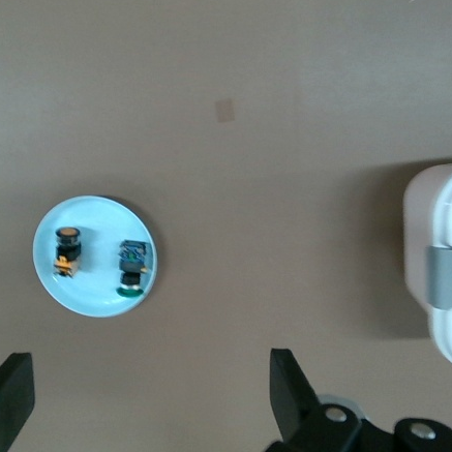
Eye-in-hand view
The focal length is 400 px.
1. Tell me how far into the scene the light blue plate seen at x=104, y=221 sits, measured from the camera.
59.0 cm, roughly.
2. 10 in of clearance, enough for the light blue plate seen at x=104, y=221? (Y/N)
Y
